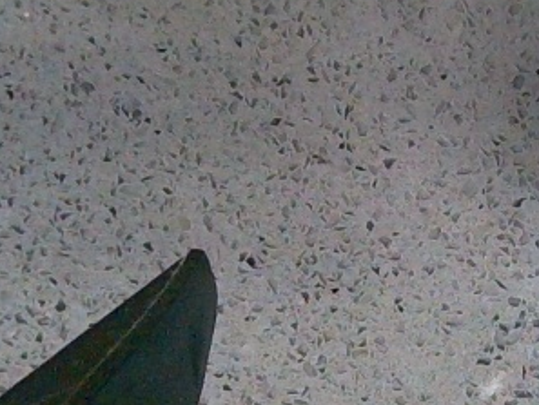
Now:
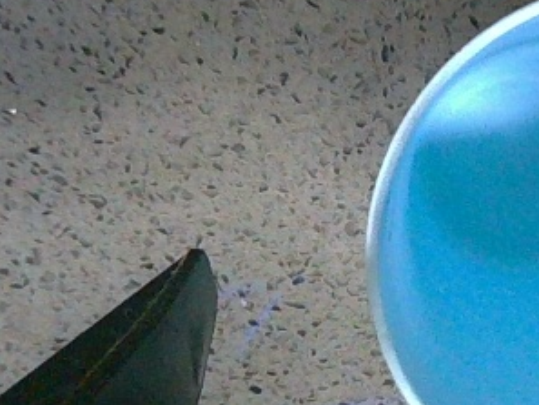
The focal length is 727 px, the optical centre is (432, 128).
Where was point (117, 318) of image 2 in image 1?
on the gripper
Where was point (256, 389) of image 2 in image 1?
out of view
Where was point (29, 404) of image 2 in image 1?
on the gripper
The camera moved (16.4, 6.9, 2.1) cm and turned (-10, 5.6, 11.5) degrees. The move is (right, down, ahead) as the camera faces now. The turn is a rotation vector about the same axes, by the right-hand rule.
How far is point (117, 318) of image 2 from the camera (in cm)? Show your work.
Match in image 1: it moves with the camera, so can't triangulate
Estimated depth: about 8.3 cm
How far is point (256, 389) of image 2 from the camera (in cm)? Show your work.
Match in image 1: out of view, so can't triangulate
Estimated depth: about 18.2 cm
